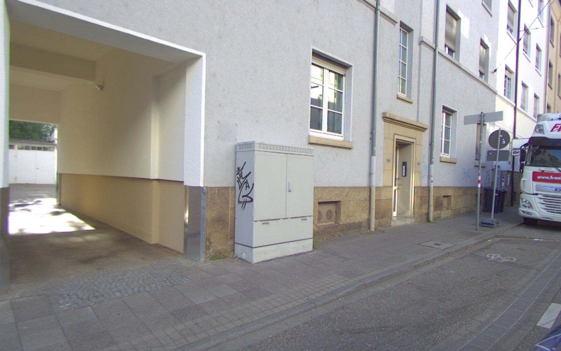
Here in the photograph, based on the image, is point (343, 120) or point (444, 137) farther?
point (444, 137)

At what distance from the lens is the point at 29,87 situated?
11.9m

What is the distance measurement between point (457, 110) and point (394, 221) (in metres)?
5.94

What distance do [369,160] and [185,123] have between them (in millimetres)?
4792

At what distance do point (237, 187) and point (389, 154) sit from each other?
5098 mm

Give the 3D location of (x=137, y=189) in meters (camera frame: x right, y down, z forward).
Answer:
(-2.98, 0.27, 6.90)

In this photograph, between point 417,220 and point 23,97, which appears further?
point 23,97

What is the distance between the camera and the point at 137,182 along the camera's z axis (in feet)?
22.7

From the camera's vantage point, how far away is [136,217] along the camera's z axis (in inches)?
275

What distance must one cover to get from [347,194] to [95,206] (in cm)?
691

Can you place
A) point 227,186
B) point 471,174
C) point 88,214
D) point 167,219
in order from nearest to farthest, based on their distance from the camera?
point 227,186 → point 167,219 → point 88,214 → point 471,174

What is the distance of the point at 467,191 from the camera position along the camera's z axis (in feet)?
43.0

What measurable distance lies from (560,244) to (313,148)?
20.7 ft

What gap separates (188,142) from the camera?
17.4 ft

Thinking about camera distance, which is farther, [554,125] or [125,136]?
[554,125]

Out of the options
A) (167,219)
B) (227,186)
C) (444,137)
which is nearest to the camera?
(227,186)

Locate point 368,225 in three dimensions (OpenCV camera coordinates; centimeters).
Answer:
(221, 120, 825)

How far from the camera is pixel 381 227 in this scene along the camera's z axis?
857cm

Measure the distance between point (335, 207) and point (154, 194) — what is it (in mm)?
3937

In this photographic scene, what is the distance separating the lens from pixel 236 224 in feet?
18.0

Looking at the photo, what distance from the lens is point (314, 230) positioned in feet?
22.5

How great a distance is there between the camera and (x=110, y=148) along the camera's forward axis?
26.5 ft

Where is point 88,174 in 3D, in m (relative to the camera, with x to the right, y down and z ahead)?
(-5.70, -0.02, 9.81)
